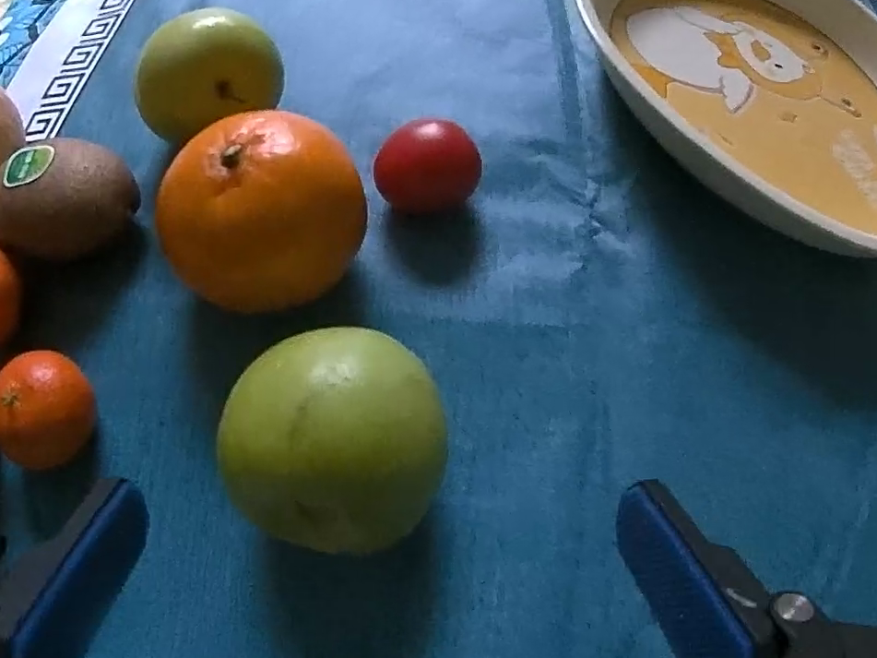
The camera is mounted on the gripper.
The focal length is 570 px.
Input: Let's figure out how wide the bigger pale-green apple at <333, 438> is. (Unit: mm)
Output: 50
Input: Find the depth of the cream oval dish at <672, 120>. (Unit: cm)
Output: 14.6
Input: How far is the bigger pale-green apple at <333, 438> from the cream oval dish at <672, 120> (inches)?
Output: 5.3
